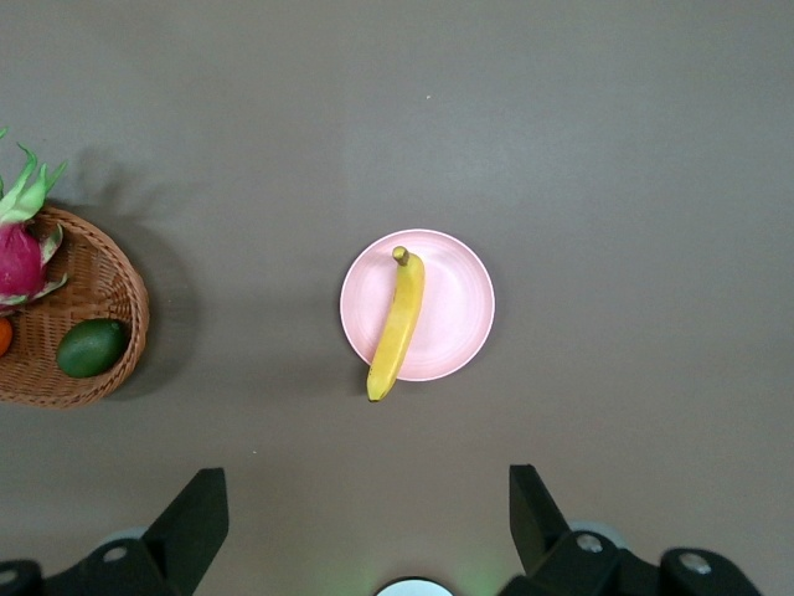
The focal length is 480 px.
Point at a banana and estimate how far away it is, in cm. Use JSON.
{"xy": [406, 304], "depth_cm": 59.0}
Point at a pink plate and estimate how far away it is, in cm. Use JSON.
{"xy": [455, 317], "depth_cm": 63.2}
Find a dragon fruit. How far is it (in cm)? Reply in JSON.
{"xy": [26, 257], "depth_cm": 53.1}
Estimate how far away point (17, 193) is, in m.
0.511
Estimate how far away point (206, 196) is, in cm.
60.9
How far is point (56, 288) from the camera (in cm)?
59.9
